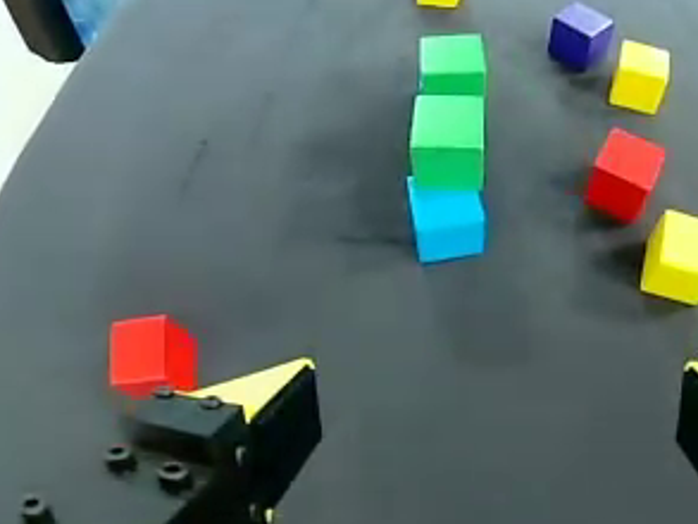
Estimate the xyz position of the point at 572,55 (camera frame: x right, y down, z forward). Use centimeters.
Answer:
(13.8, -13.1, 27.4)

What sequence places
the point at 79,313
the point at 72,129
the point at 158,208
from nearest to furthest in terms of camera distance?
the point at 79,313
the point at 158,208
the point at 72,129

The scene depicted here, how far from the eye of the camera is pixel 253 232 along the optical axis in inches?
10.34

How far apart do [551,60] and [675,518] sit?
27.9 cm

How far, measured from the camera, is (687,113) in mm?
249

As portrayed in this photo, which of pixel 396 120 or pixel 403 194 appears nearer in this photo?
pixel 403 194

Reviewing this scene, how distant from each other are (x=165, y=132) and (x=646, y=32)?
35.1 cm

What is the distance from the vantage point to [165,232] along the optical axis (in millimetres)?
274

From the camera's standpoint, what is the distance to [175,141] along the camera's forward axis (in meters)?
0.308

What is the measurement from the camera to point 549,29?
304 millimetres

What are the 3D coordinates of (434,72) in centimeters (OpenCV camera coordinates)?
(3.7, -8.6, 21.4)

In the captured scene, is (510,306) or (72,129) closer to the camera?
(510,306)

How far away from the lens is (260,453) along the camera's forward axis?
89mm

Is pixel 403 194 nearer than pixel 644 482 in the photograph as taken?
No

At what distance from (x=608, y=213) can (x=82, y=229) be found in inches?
12.13

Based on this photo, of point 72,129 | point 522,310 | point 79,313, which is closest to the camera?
point 522,310

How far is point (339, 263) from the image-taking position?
9.64 inches

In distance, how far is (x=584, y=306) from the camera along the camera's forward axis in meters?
0.210

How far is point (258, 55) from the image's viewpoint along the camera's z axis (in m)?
0.337

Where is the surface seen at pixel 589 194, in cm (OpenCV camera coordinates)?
(11.9, -3.3, 22.8)

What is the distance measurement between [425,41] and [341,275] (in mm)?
121

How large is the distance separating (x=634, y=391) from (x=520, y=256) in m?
0.084

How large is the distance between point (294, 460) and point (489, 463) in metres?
0.117
